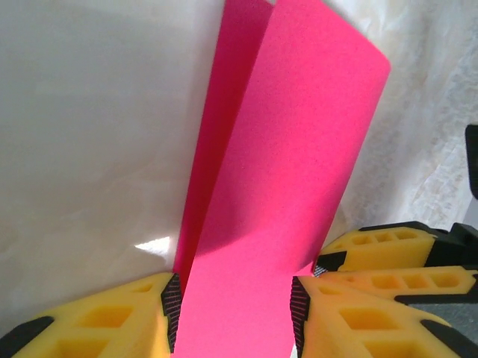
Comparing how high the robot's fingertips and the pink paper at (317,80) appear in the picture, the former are lower.
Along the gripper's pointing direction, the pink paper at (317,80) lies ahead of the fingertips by 1.8 inches.
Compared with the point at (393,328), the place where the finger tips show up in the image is higher.
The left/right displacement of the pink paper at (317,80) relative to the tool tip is 1.2 inches to the right.
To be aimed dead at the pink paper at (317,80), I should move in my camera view up.
